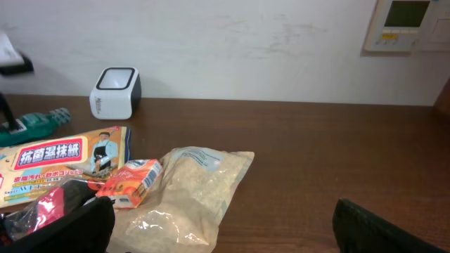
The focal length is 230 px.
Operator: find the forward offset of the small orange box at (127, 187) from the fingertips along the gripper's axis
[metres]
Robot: roughly 0.146 meters
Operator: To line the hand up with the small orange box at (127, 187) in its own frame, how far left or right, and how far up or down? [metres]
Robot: 0.116 meters to the left / 0.110 meters down
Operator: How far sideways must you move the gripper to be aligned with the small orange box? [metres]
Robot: 0.116 meters to the left
